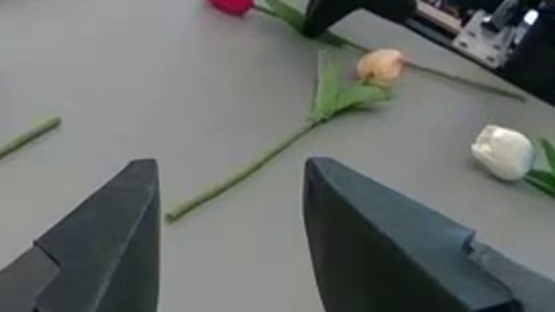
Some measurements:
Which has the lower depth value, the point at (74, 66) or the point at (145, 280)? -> the point at (145, 280)
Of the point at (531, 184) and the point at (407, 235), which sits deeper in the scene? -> the point at (531, 184)
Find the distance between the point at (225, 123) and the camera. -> 44.3 cm
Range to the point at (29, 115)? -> 36.3 cm
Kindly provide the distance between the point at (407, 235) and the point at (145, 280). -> 3.7 cm
